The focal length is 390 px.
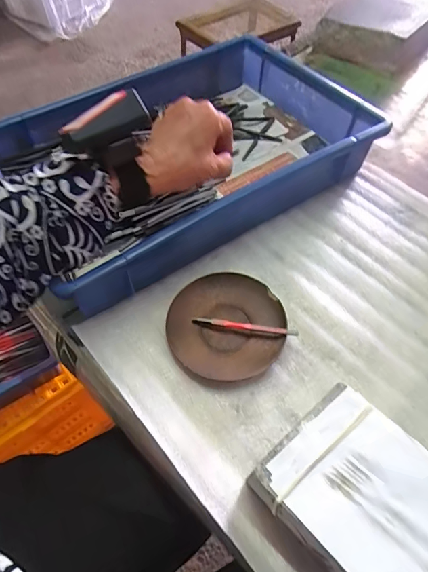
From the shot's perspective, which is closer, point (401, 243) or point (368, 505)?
point (368, 505)

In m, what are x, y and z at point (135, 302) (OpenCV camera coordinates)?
(-0.083, 0.017, 0.412)

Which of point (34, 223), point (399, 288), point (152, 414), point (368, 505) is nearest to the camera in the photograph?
point (368, 505)

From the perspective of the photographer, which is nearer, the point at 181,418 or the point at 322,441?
the point at 322,441

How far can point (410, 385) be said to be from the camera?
366 mm

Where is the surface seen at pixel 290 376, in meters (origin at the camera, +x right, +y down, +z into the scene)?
(0.072, 0.085, 0.374)

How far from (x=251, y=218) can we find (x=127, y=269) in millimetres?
157

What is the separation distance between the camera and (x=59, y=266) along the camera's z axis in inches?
13.11

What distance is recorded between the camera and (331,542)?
25.1 centimetres

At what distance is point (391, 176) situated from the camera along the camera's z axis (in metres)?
0.525

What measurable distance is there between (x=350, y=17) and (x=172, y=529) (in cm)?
76.7

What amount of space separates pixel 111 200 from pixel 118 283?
0.102 m

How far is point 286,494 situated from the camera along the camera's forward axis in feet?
0.868

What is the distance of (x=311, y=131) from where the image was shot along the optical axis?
57.1cm

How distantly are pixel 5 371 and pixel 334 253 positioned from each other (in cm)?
54.7

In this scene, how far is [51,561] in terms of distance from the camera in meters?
0.321

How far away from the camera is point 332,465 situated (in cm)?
27.2

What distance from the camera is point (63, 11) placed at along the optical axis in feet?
6.472

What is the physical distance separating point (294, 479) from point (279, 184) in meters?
0.285

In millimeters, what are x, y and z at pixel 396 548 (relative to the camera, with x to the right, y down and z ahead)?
(114, 164, 249)

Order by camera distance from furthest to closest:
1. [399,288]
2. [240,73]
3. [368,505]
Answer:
[240,73] → [399,288] → [368,505]

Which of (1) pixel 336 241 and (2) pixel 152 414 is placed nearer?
(2) pixel 152 414
